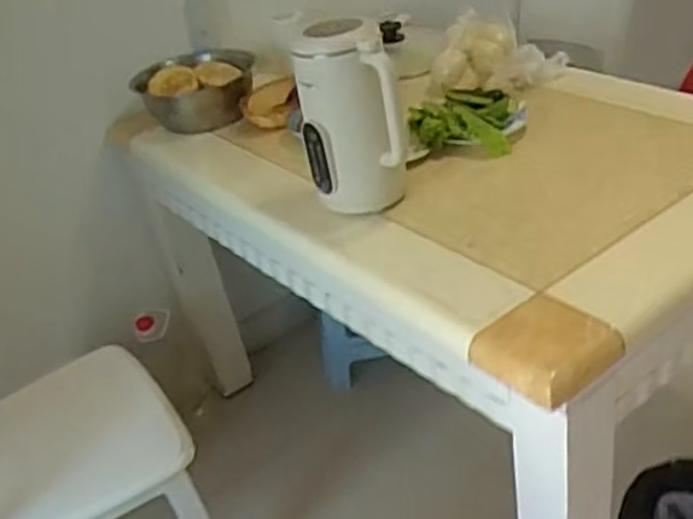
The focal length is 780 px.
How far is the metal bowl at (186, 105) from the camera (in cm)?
162.1
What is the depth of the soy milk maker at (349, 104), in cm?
117.5
